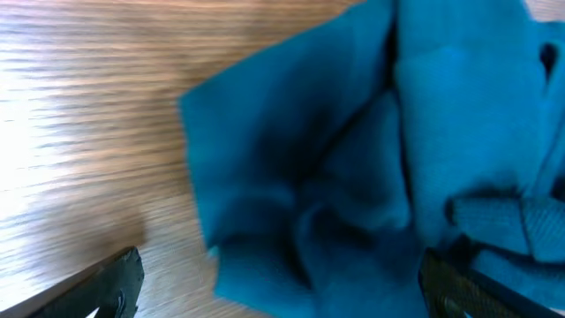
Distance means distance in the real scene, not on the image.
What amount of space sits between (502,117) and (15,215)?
17.0 cm

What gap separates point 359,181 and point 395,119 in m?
0.027

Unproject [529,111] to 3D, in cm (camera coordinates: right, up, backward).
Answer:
(9.6, 1.9, -11.0)

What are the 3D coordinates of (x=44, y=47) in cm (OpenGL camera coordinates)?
(-7.1, 3.4, -8.5)

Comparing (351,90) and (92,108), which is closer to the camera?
(92,108)

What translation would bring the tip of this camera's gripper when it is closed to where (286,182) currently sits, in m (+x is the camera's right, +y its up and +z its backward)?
(0.002, 0.024, -0.027)

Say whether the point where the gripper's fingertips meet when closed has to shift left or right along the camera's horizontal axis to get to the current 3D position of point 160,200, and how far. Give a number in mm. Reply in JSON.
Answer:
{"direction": "left", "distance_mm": 45}

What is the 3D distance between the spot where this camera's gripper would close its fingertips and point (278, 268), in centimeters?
1.2

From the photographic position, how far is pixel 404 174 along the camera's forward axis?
0.106 meters

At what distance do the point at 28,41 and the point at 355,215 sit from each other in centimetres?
11.9

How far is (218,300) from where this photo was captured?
0.126 meters

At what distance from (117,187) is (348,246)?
87mm

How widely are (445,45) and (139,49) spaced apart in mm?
106

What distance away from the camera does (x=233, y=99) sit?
0.103 m

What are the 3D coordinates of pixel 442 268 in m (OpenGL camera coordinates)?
(0.046, -0.031, -0.082)

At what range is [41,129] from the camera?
3.46 inches

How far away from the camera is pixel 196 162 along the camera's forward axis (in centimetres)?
10.7

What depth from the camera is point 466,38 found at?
10.2cm

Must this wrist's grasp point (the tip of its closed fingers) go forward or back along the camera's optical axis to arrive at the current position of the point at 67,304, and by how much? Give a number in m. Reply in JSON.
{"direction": "back", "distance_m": 0.032}

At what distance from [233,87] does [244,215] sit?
0.051m

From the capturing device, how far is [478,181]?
105mm

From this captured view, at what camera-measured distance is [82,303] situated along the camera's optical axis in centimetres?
6.8

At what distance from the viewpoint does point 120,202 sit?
10.1cm
